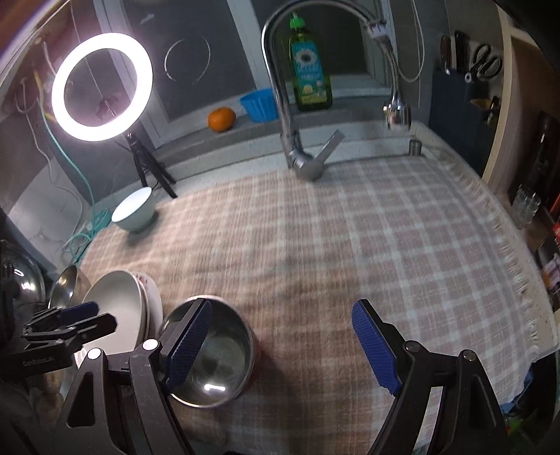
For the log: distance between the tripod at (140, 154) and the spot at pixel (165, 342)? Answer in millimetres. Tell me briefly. I get 500mm.
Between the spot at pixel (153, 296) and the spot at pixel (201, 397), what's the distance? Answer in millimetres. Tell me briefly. I'd say 152mm.
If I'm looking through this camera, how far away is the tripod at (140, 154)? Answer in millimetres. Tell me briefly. Roughly 400mm from the viewpoint.
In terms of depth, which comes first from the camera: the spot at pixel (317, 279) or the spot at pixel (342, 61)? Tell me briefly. The spot at pixel (317, 279) is closer.
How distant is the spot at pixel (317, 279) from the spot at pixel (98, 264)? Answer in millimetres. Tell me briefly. ~487mm
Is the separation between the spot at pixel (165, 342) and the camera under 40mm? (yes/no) No.
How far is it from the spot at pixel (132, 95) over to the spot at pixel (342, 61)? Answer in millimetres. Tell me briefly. Best guess: 563mm.
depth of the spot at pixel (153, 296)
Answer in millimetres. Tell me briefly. The depth is 248mm.
